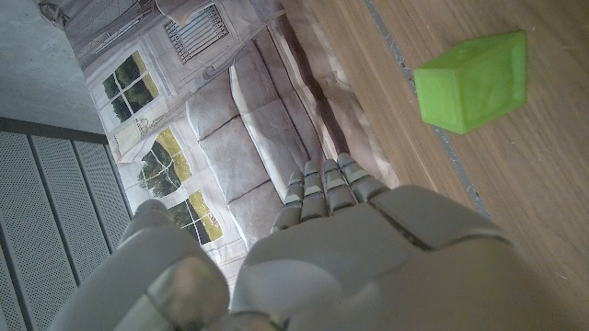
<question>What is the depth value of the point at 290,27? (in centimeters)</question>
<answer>Roughly 58.6 centimeters.</answer>
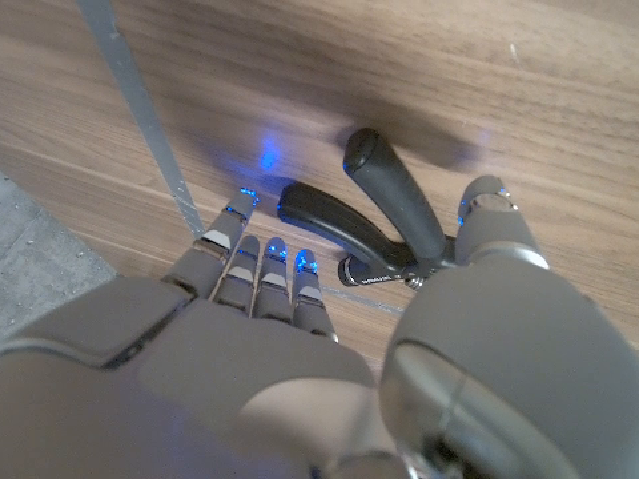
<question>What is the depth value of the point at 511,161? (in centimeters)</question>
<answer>Roughly 14.0 centimeters.</answer>
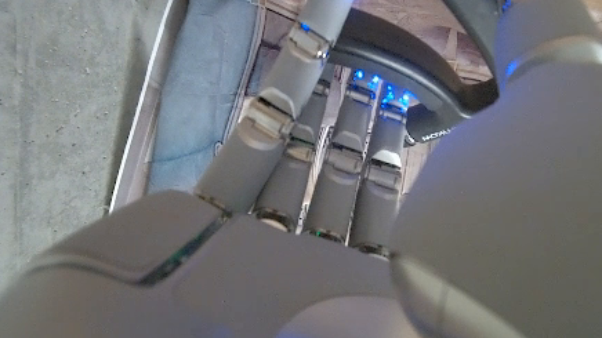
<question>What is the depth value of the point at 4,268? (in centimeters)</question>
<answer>Roughly 44.9 centimeters.</answer>
